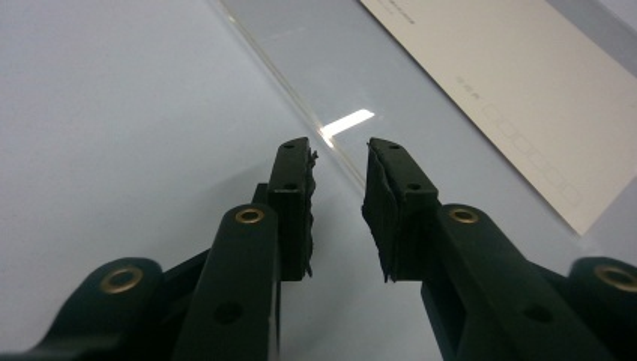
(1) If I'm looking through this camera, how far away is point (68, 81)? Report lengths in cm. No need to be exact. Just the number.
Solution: 13
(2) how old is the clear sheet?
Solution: can't tell its age from a photo.
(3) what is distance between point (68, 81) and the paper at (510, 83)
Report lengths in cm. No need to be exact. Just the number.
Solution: 21
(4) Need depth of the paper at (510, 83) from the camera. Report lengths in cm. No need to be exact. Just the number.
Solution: 18
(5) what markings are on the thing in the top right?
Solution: a row of small boxes and some faint print
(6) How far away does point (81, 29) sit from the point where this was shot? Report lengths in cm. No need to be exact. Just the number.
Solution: 14
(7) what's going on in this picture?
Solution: a black two-fingered gripper is held over a pale surface with a clear flat sheet and a beige envelope or card on it.
